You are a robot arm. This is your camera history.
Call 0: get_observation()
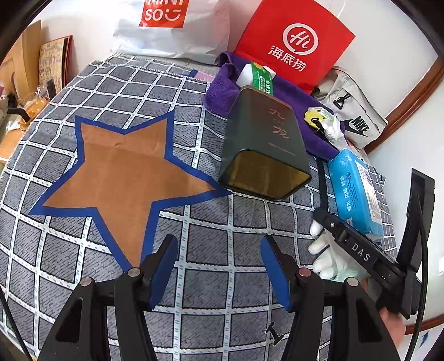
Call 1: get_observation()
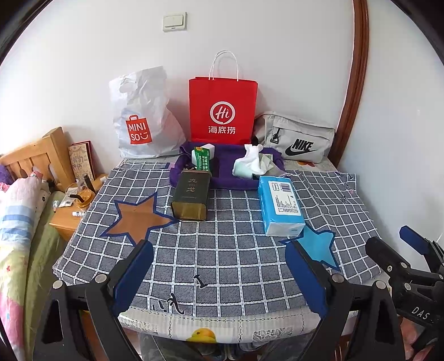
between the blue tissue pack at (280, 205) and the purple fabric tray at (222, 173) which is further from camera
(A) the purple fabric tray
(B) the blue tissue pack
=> (A)
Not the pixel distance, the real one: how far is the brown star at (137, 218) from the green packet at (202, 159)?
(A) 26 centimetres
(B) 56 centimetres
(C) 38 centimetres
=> (A)
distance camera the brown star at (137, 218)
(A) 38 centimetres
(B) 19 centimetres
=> (A)
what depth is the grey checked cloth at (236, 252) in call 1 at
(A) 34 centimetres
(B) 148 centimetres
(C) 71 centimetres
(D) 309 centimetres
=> (A)
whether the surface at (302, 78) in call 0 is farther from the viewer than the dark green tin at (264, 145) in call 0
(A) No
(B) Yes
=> (B)
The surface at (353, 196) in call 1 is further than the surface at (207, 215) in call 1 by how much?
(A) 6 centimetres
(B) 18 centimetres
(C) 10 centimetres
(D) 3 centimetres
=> (C)
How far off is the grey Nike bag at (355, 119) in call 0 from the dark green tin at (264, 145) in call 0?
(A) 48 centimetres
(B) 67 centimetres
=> (A)
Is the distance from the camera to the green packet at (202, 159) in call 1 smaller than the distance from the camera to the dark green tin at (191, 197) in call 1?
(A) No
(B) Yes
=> (A)
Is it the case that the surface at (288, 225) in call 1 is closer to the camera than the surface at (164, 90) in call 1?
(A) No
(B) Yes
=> (B)
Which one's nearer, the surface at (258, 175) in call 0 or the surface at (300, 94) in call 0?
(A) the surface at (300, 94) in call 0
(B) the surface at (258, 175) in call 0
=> (B)
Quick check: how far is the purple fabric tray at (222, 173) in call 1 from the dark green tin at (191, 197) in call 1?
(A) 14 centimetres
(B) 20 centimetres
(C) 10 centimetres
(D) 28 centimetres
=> (B)
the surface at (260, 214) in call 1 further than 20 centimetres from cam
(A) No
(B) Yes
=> (B)
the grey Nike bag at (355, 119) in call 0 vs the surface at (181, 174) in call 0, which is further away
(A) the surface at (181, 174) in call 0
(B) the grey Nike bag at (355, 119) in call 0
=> (B)
